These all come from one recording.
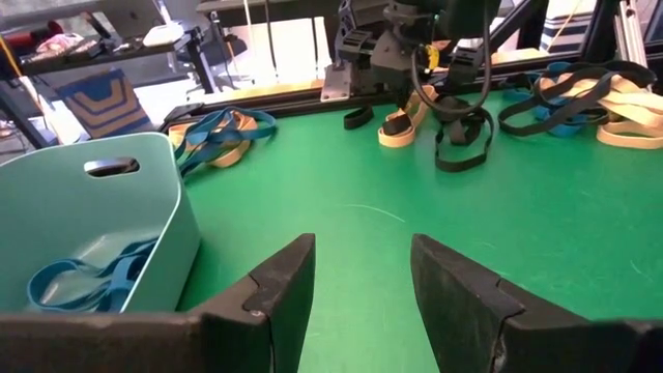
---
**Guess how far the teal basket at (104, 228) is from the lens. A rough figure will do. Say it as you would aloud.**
Thirty-eight centimetres

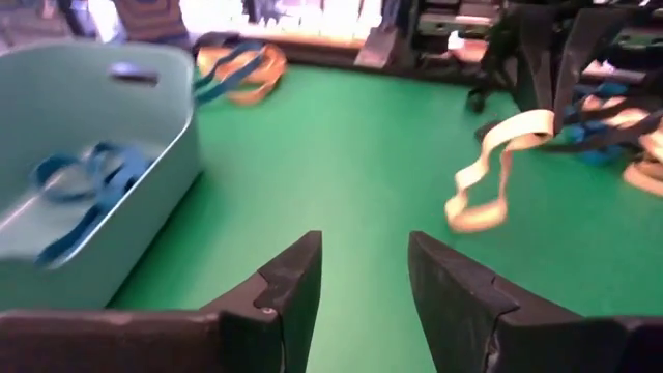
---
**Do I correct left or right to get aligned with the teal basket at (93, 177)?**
Left

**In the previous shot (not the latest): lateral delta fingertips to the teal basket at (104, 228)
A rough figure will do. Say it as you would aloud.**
Left by twenty-seven centimetres

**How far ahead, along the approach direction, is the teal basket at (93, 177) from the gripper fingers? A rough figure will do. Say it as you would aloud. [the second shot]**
Twenty-one centimetres

